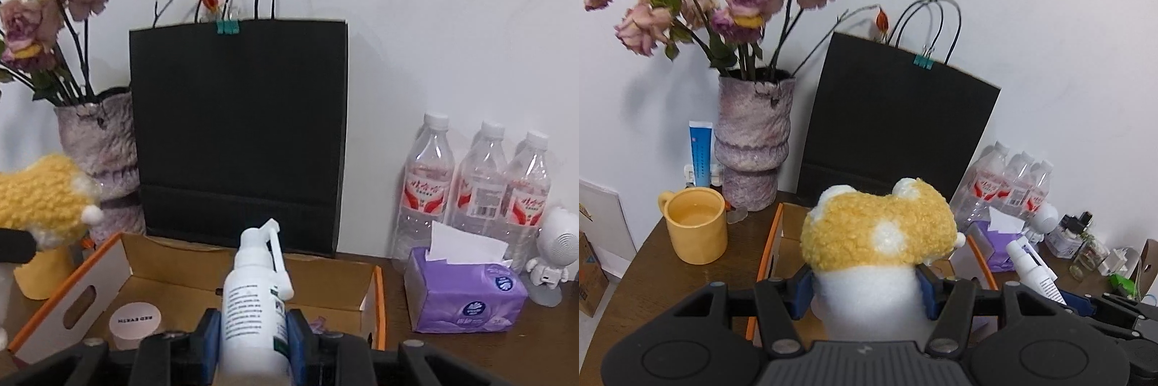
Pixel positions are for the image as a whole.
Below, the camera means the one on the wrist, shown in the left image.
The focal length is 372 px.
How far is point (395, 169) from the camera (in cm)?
47.9
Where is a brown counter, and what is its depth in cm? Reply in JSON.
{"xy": [503, 359], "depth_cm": 33.8}
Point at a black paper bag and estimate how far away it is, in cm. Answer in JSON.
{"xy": [239, 130], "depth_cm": 39.1}
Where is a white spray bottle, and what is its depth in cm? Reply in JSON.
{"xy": [256, 315], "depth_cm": 13.1}
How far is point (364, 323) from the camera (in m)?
0.387
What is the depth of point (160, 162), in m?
0.442
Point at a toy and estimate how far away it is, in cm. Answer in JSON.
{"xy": [19, 209], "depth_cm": 17.8}
